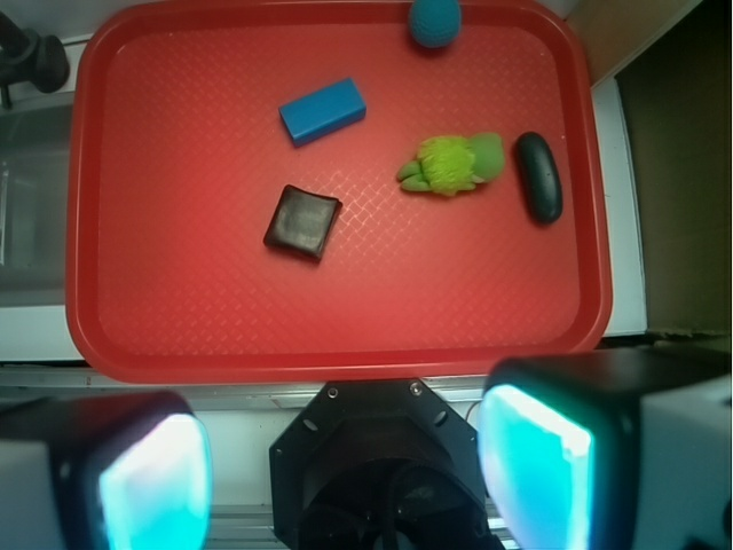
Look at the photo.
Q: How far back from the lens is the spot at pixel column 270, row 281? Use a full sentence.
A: The spot at pixel column 270, row 281 is at a depth of 0.287 m.
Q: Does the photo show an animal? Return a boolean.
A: true
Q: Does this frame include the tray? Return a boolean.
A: true
